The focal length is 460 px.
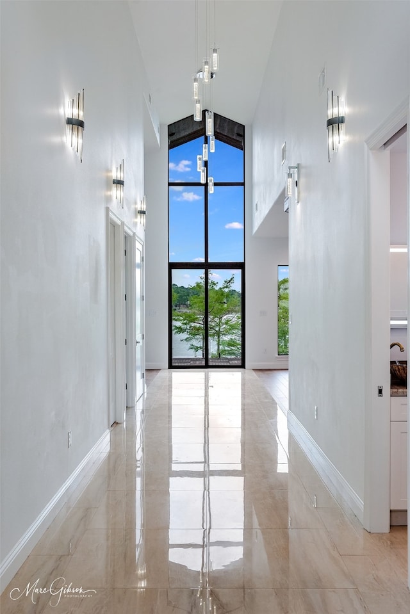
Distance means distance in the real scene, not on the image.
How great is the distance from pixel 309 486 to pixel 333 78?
10.4ft

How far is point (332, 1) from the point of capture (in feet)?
11.9

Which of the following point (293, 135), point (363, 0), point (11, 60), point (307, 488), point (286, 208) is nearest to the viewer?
point (11, 60)

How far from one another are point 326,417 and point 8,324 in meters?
2.63

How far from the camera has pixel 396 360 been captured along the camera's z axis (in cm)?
339

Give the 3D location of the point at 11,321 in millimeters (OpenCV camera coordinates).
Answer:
(-988, 75, 2365)

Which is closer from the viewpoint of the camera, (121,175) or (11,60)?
(11,60)

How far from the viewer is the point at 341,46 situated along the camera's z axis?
134 inches

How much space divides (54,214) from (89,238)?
3.20 ft

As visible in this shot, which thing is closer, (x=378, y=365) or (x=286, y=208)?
(x=378, y=365)

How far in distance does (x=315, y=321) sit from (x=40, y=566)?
114 inches

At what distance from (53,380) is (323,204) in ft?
8.50

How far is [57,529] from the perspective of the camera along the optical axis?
282 cm

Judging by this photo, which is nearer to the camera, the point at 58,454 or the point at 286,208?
the point at 58,454

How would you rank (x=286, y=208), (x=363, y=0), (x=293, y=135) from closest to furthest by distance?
(x=363, y=0)
(x=293, y=135)
(x=286, y=208)

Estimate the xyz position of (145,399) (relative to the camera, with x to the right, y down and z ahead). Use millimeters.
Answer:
(-874, 1361, 6844)

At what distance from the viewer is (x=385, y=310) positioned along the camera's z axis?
2818mm

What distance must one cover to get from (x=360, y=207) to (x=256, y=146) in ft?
22.5

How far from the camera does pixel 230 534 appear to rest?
2.75 metres

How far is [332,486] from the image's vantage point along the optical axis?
3.47 m

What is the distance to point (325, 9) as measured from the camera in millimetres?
3824

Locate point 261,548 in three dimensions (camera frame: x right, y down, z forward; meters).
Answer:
(0.31, 1.35, 2.58)

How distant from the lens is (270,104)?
24.0 ft
